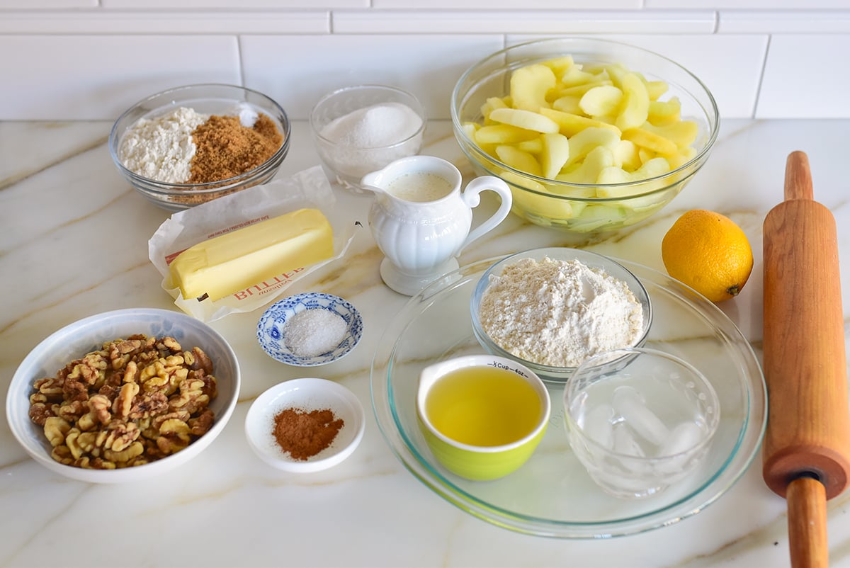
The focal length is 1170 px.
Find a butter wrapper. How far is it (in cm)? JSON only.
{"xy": [243, 217], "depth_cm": 92.1}
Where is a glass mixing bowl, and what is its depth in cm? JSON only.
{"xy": [584, 195], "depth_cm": 86.9}
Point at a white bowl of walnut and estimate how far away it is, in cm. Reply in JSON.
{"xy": [123, 394], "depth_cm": 75.4}
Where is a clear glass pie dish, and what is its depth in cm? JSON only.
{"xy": [554, 462], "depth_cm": 76.2}
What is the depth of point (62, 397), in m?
0.772
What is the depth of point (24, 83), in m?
1.016
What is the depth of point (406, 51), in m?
1.004
